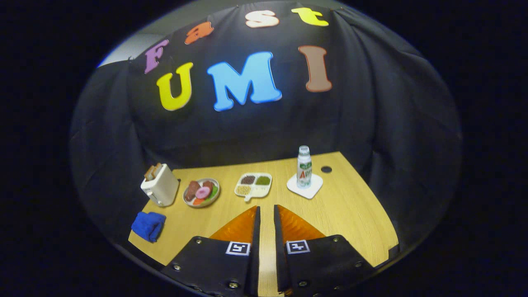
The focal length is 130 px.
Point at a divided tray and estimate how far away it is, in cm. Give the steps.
Position in the image: (253, 185)
Endpoints: (235, 187), (270, 187)
Size in the image = 270 − 235 = 35 px
True size ≈ 15.2 cm
Distance from the camera = focal length × true size ÷ size in the image = 130 × 15.2 ÷ 35 = 56.5 cm
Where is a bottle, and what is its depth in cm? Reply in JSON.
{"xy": [304, 166], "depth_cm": 45.5}
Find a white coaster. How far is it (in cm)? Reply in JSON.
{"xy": [311, 191], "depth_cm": 48.8}
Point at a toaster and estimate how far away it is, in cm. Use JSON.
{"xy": [160, 184], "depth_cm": 42.8}
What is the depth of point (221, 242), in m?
0.065
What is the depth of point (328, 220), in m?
0.353
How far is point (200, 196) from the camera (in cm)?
48.0
